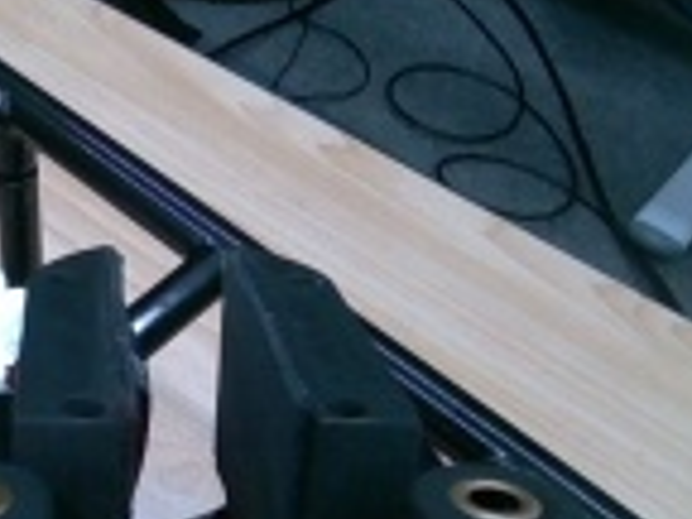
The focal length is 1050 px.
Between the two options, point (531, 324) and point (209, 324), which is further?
point (531, 324)

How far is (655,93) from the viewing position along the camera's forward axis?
167.6cm

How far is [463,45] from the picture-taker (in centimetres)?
166.4

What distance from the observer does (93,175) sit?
147 millimetres

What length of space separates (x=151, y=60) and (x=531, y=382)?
0.705 ft

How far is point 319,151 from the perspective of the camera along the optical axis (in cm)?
45.1

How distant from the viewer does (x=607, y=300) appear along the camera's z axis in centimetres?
42.5

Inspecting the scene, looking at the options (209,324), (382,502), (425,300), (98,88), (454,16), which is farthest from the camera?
(454,16)

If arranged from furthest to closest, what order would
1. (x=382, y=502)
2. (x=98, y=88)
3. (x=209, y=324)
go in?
(x=98, y=88) → (x=209, y=324) → (x=382, y=502)

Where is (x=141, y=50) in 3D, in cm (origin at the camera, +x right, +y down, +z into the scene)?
(-9.2, -9.5, 47.0)

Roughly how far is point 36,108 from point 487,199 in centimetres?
131.6

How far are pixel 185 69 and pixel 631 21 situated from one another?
1.44m

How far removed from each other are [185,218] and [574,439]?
26.3 centimetres

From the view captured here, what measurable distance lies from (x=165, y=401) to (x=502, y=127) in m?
1.25

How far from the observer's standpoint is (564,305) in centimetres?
41.9

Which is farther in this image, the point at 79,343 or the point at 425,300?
the point at 425,300

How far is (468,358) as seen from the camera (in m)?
0.39

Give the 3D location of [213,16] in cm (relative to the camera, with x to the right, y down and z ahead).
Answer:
(-20.1, -36.5, 158.7)

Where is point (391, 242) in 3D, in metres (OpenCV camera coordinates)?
(0.015, -0.006, 0.422)

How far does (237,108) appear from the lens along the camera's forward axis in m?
0.46

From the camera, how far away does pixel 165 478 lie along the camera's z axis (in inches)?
12.87

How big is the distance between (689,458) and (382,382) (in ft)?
1.06
